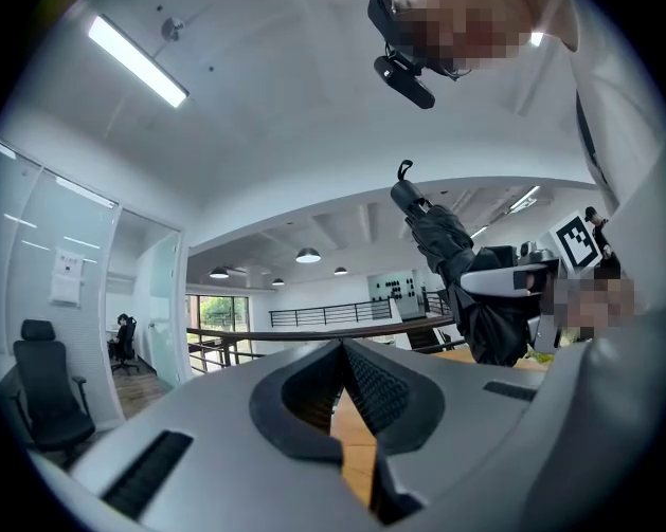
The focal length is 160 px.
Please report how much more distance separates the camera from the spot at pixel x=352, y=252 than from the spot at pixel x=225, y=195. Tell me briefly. by 5.3m
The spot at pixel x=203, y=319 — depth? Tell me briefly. Maybe 4.6m.
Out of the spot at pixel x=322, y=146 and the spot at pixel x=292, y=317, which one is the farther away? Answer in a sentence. I think the spot at pixel x=292, y=317.
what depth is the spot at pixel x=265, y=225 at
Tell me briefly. Close to 1.6m.
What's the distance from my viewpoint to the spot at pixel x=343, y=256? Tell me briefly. Somewhere near 7.2m.
